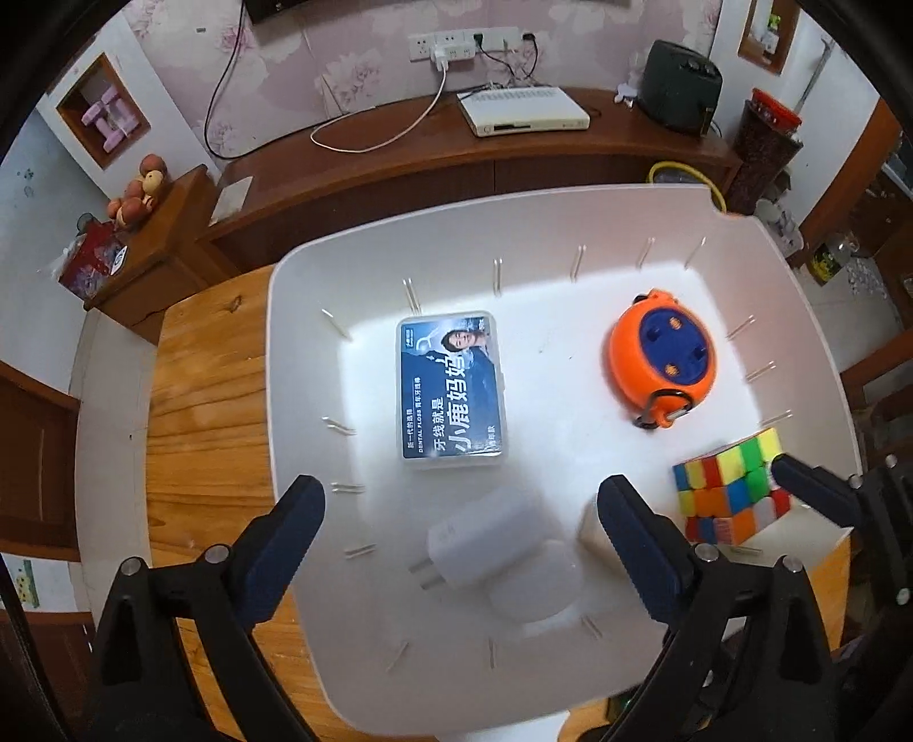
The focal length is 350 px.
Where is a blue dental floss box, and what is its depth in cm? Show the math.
Position in the image: (451, 391)
Edges: (443, 315), (453, 462)
Size in the image = sqrt((453 - 443)**2 + (462 - 315)**2) = 147 px
Real size ~ 8.2 cm
Distance = focal length * real size / size in the image = 350 * 8.2 / 147 = 19.5 cm
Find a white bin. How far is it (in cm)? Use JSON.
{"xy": [297, 354], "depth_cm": 16.8}
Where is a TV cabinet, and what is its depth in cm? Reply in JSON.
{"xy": [457, 154], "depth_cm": 70.9}
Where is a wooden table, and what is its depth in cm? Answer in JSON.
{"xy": [200, 446], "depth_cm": 22.2}
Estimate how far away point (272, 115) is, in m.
0.761
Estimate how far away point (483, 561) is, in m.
0.150
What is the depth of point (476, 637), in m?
0.168
